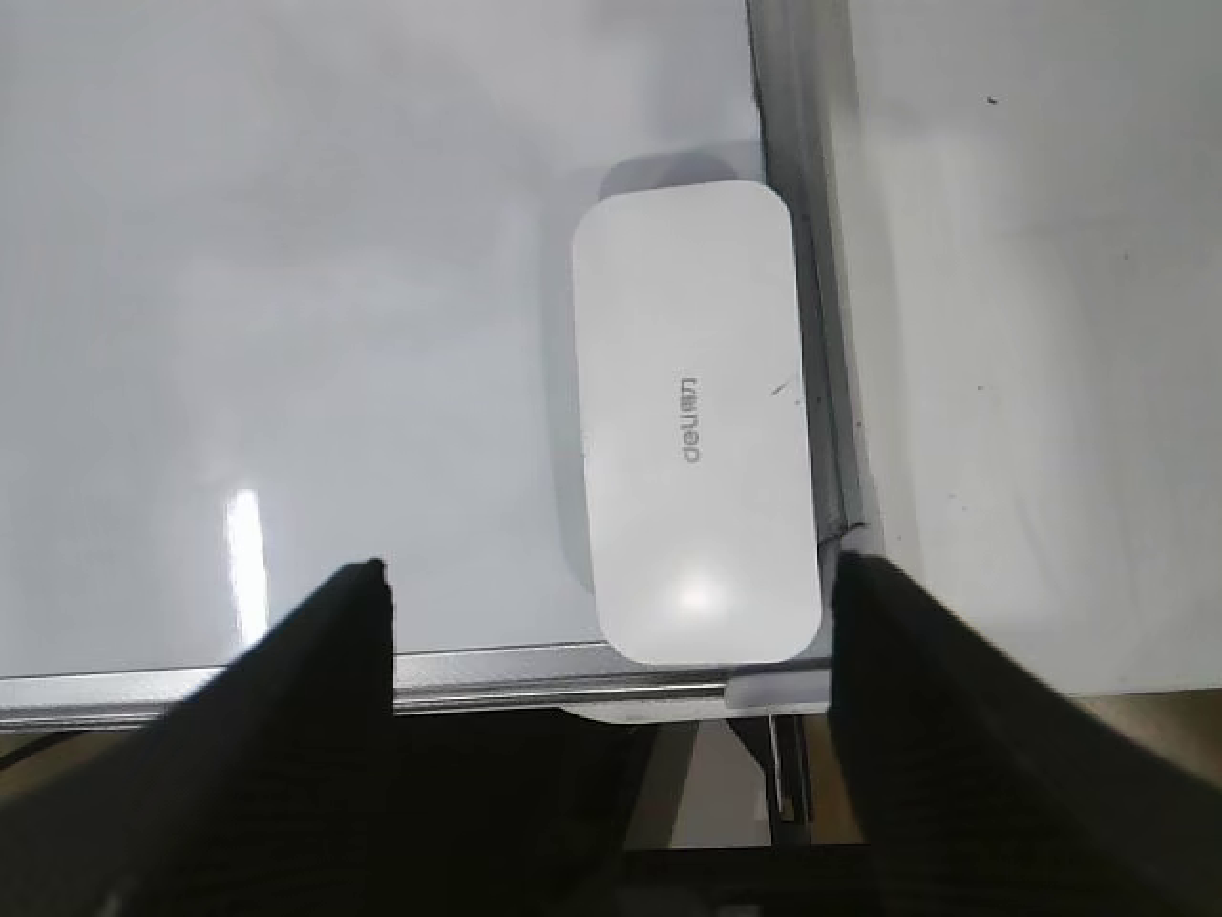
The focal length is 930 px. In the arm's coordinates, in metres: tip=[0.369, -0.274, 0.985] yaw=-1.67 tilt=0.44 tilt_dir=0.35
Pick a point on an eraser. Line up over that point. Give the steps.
Eraser: pixel (695, 423)
Spot straight below the gripper: (698, 496)
Offset right in the picture ≈ -0.001 m
Offset up in the picture ≈ 0.021 m
Picture right, in the arm's axes = (cos(yaw), sin(yaw)) = (cos(-1.67), sin(-1.67)) = (-0.099, -0.995)
Picture up, in the arm's axes = (-sin(yaw), cos(yaw)) = (0.995, -0.099)
Move = offset right × picture right + offset up × picture up = -0.001 × (-0.099, -0.995) + 0.021 × (0.995, -0.099) = (0.021, -0.001) m
New position = tip + move = (0.369, -0.274) + (0.021, -0.001) = (0.390, -0.275) m
Distance to move = √(0.021² + (-0.001)²) = 0.021 m
Lined up before the move (within 0.02 m)? 0.021 ≥ 0.02, so no
